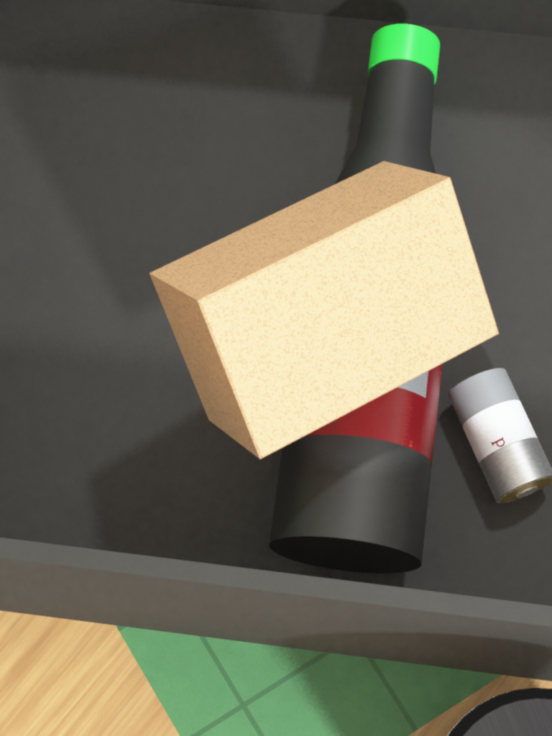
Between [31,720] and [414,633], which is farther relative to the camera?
[31,720]

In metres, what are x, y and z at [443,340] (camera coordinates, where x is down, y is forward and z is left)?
(-0.010, 0.535, -0.060)

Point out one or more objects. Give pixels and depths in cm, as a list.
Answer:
- battery (501, 435): 59.8 cm

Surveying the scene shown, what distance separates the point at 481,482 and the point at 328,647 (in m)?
0.096

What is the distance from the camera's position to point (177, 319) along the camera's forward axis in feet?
1.753

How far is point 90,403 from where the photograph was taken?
2.085ft

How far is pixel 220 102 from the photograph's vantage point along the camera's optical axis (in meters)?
0.681

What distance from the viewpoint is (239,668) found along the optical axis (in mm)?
599

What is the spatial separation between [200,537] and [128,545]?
3.0 centimetres

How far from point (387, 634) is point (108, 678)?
0.419 ft

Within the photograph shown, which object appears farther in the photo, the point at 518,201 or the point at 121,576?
the point at 518,201

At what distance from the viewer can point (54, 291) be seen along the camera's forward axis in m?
0.653

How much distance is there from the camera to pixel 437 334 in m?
0.533

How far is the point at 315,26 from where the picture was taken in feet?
2.273

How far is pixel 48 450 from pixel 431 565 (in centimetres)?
16.8

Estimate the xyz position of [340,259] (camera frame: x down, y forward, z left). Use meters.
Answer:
(-0.037, 0.511, -0.022)

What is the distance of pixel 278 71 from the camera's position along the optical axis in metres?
0.686

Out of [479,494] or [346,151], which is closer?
[479,494]
